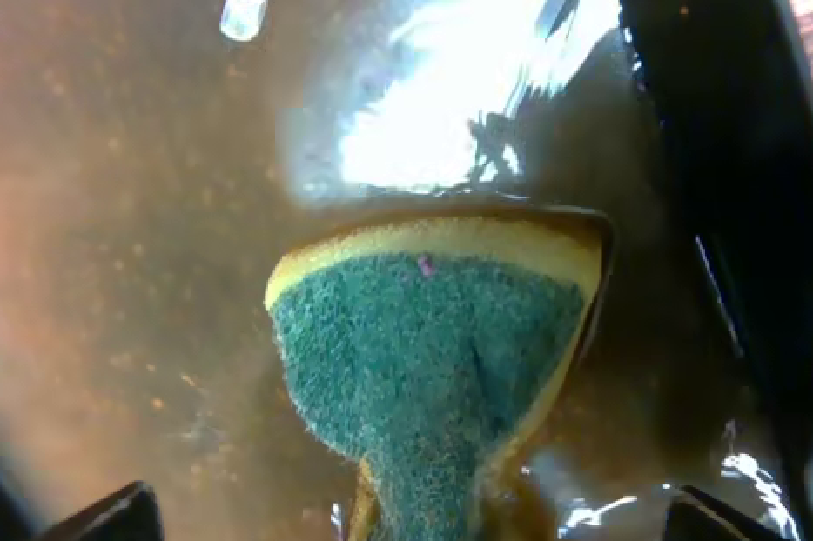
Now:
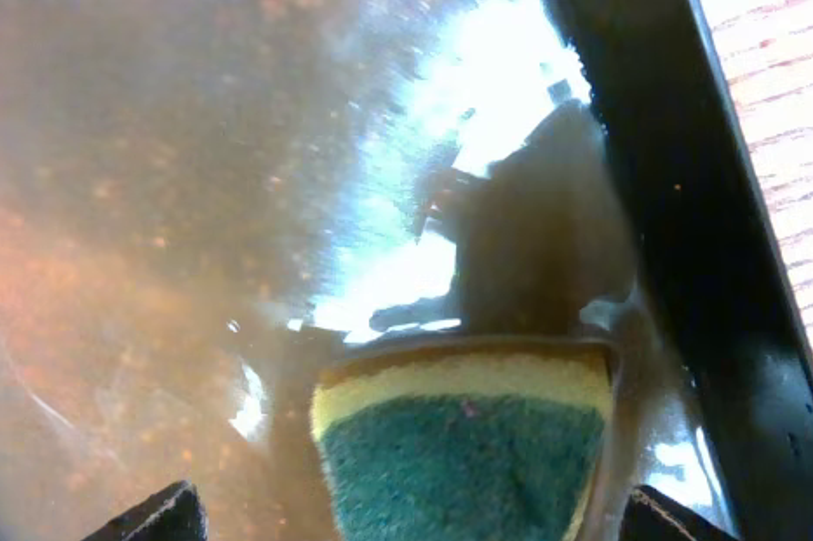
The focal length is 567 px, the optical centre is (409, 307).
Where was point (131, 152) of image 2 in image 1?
[80, 37]
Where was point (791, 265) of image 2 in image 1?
out of view
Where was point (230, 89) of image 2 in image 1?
out of view
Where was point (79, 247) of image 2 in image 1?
[40, 150]
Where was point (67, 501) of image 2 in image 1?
[58, 419]
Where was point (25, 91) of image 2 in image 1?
out of view
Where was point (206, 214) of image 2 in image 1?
[165, 104]
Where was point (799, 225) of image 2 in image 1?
out of view
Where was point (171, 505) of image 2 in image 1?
on the gripper
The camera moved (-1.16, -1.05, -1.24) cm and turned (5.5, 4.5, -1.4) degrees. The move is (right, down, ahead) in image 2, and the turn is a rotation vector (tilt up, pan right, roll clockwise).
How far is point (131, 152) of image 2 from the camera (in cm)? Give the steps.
Same point in image 1: (80, 37)
Lens distortion: small
Corrected for the turn = (80, 37) rotated by (-5.5, -4.5, 1.4) degrees = (39, 81)
Parallax in x = 39 - 131 = -92 px
Pixels from centre = 39 - 409 = -370 px
Depth = (focal length · move right - pixels from centre · move ahead) / parallax = (567 · (-1.16) - (-370) · (-1.24)) / (-92) = (-657.72 - 458.8) / (-92) = -1116.52 / (-92) = 12.1 cm
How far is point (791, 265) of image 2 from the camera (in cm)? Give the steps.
Same point in image 1: out of view, so can't triangulate
Depth by eye ≈ 11.0 cm
